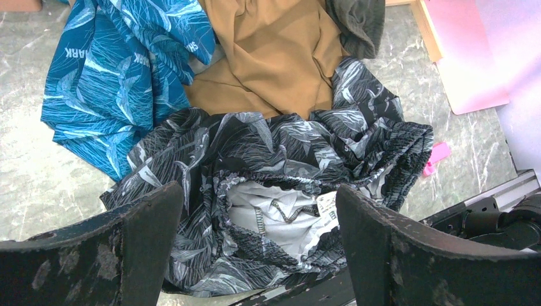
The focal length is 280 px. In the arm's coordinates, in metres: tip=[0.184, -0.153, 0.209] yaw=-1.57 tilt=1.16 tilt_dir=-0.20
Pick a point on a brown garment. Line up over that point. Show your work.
Brown garment: pixel (279, 34)
Going straight down, the gripper lands at: (207, 200)
Offset right in the image ≈ 0.082 m
Offset up in the image ≈ 0.218 m
Image right, in the arm's axes = (cos(yaw), sin(yaw)) = (cos(-1.57), sin(-1.57)) = (0.001, -1.000)
Image up, in the arm's axes = (-sin(yaw), cos(yaw)) = (1.000, 0.001)
Move = offset right × image right + offset up × image up = 0.082 × (0.001, -1.000) + 0.218 × (1.000, 0.001) = (0.218, -0.082) m
New position = tip + move = (0.184, -0.153) + (0.218, -0.082) = (0.402, -0.235) m
Length of the move = √(0.218² + (-0.082)²) = 0.233 m
Lined up before moving (within 0.02 m)? 0.233 ≥ 0.02, so no
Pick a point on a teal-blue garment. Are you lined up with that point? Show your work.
Teal-blue garment: pixel (120, 71)
Going straight down, the gripper lands at: (207, 200)
Offset right in the image ≈ -0.091 m
Offset up in the image ≈ 0.121 m
Image right, in the arm's axes = (cos(yaw), sin(yaw)) = (cos(-1.57), sin(-1.57)) = (0.001, -1.000)
Image up, in the arm's axes = (-sin(yaw), cos(yaw)) = (1.000, 0.001)
Move = offset right × image right + offset up × image up = -0.091 × (0.001, -1.000) + 0.121 × (1.000, 0.001) = (0.121, 0.091) m
New position = tip + move = (0.184, -0.153) + (0.121, 0.091) = (0.305, -0.062) m
Length of the move = √(0.121² + 0.091²) = 0.151 m
Lined up (within 0.02 m)? 0.151 ≥ 0.02, so no
